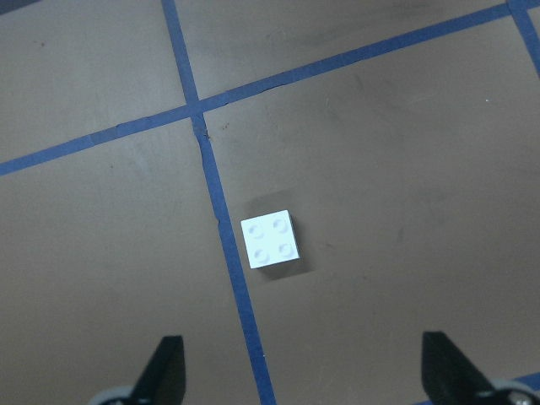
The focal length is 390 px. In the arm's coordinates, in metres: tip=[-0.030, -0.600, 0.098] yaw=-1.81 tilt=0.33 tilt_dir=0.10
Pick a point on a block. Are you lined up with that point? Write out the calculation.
Block: pixel (268, 234)
Going straight down, the gripper lands at: (308, 319)
Offset right in the image ≈ -0.023 m
Offset up in the image ≈ 0.055 m
Image right, in the arm's axes = (cos(yaw), sin(yaw)) = (cos(-1.81), sin(-1.81)) = (-0.237, -0.972)
Image up, in the arm's axes = (-sin(yaw), cos(yaw)) = (0.972, -0.237)
Move = offset right × image right + offset up × image up = -0.023 × (-0.237, -0.972) + 0.055 × (0.972, -0.237) = (0.059, 0.009) m
Goal = tip + move = (-0.030, -0.600) + (0.059, 0.009) = (0.029, -0.591) m
Distance to move = √(0.059² + 0.009²) = 0.060 m
Lined up (within 0.02 m)? 0.060 ≥ 0.02, so no
